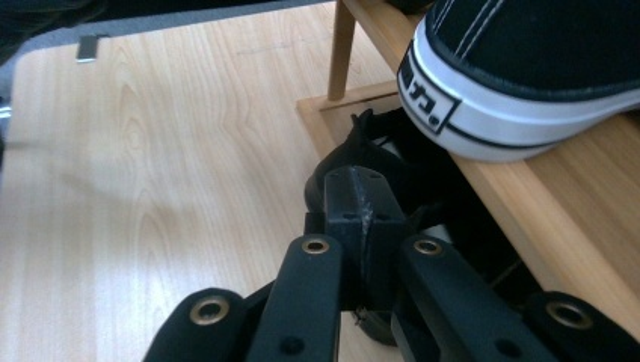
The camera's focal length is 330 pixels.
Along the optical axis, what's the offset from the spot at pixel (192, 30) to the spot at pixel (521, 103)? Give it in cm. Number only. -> -34.0
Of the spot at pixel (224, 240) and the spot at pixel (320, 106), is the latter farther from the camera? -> yes
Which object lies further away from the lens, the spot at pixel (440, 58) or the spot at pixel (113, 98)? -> spot at pixel (113, 98)
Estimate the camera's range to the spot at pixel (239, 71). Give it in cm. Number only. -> 41.5
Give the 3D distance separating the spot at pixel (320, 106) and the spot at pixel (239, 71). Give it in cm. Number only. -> 12.1
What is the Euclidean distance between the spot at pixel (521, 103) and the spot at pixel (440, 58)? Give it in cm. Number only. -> 3.2
